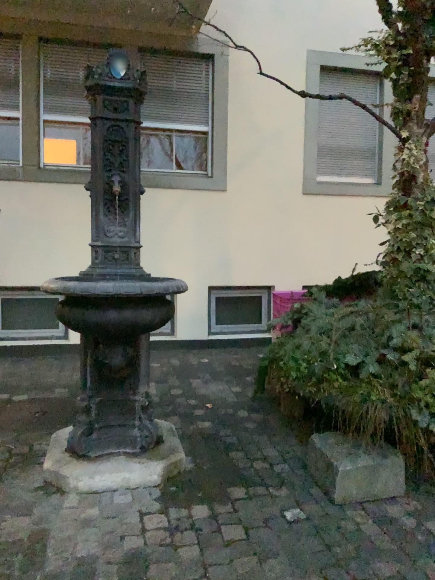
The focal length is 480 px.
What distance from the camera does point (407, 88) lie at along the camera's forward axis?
119 inches

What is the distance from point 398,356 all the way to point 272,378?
0.97 meters

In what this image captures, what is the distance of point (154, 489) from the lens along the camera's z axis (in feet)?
7.63

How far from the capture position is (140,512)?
2.15 m

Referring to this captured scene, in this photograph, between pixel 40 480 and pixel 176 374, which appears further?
pixel 176 374

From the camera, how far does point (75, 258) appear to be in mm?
4836

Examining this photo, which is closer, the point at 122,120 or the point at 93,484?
the point at 93,484

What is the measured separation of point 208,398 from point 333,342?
1.22m

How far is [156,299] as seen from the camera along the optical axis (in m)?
2.11

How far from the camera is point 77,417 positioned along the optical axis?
99.7 inches

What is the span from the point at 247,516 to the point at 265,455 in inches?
24.4

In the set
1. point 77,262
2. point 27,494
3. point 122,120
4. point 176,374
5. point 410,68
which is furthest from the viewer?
point 77,262

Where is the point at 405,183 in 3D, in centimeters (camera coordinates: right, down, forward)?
(124, -66, 316)

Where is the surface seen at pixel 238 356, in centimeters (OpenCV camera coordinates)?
(22, 73, 489)

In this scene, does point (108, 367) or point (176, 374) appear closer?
point (108, 367)

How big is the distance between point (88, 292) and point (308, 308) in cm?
173

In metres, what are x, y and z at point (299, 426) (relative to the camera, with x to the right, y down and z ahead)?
(0.53, 0.92, 3.12)

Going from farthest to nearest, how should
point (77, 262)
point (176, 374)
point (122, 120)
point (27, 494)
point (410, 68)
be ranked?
point (77, 262)
point (176, 374)
point (410, 68)
point (122, 120)
point (27, 494)

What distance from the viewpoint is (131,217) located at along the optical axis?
2553 millimetres

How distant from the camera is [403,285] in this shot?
9.64 ft

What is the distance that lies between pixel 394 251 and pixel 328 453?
1.46 m

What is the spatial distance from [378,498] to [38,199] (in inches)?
157

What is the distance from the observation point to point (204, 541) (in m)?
1.97
